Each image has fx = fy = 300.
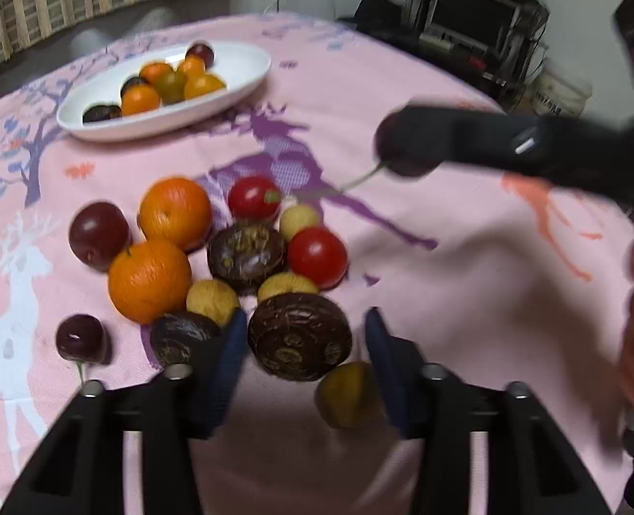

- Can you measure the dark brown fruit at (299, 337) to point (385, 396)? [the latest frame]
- Close to 3.7 cm.
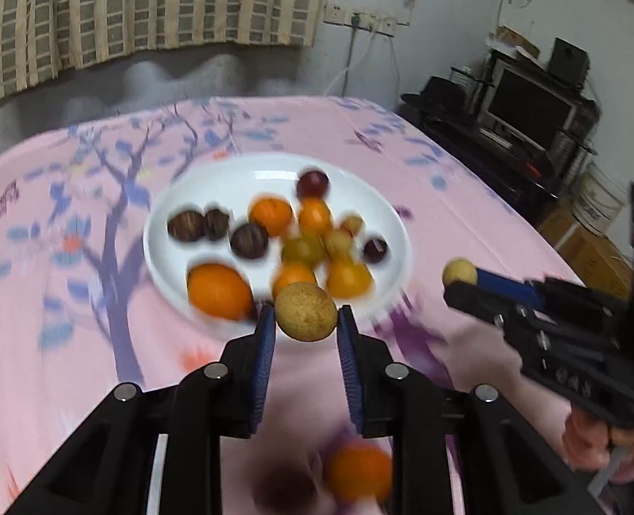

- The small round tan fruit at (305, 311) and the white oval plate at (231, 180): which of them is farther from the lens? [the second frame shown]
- the white oval plate
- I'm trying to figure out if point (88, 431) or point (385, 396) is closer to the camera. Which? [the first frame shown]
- Pretty sure it's point (88, 431).
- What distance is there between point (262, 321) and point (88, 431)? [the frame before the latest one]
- Close to 7.3 cm.
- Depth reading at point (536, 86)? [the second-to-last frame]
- Its depth is about 87.4 cm.
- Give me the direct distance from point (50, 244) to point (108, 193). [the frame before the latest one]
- Around 6.0 cm, point to point.
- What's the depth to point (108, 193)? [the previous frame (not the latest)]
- I'd estimate 18.0 cm.
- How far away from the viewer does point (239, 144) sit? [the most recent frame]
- It's about 41.2 cm away.
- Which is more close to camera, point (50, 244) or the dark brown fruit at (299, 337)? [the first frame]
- The dark brown fruit at (299, 337) is in front.
